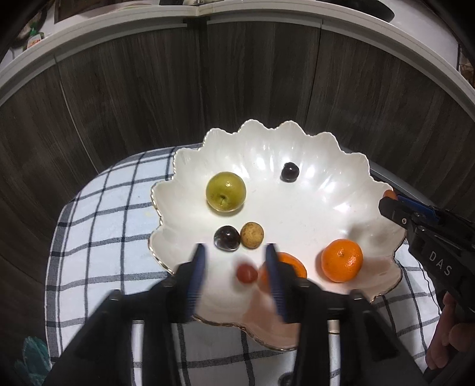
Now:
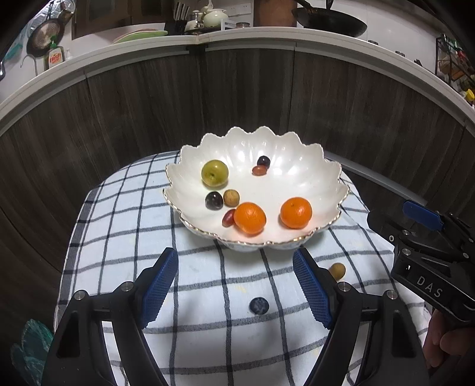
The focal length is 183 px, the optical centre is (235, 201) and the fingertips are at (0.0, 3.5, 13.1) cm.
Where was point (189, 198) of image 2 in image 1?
[189, 234]
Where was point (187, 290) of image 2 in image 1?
[199, 367]
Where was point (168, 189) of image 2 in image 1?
[156, 233]
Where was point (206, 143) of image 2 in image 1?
[212, 144]
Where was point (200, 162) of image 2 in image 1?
[204, 175]
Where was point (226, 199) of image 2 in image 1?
[244, 239]
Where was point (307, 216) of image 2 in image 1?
[358, 268]
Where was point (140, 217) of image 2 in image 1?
[123, 256]
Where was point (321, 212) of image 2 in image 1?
[369, 256]
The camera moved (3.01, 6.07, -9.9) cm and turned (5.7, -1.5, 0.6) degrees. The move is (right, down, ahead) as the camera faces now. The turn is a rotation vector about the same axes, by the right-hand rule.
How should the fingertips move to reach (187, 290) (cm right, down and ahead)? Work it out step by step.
Match in image 1: (199, 367)
Lens distortion: too large to triangulate
Depth by eye ≈ 20.1 cm
Right of the camera ≈ -5.9 cm
Down from the camera ≈ 10.9 cm
From the fingertips = (right, down, depth) - fingertips = (-5.9, 10.9, 20.1) - (0.0, 3.5, 13.1) = (-5.9, 7.4, 7.0) cm
Between the fingers? no
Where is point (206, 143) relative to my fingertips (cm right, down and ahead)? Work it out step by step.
Match in image 1: (212, 144)
Lens distortion: small
Corrected for the turn = (212, 144) rotated by (-5.7, 1.5, -0.6) degrees = (217, 164)
Parallax in y = 164 - 143 = 21 px
Pixels from centre = 164 - 201 = -37 px
Depth = (focal length * move down - pixels from centre * move ahead) / parallax = (183 * 6.07 - (-37) * (-9.9)) / 21 = (1110.81 - 366.3) / 21 = 744.51 / 21 = 35.5 cm
Right of the camera ≈ -5.7 cm
Down from the camera ≈ -11.8 cm
From the fingertips = (right, down, depth) - fingertips = (-5.7, -11.8, 35.5) - (0.0, 3.5, 13.1) = (-5.7, -15.3, 22.4) cm
Between the fingers? no
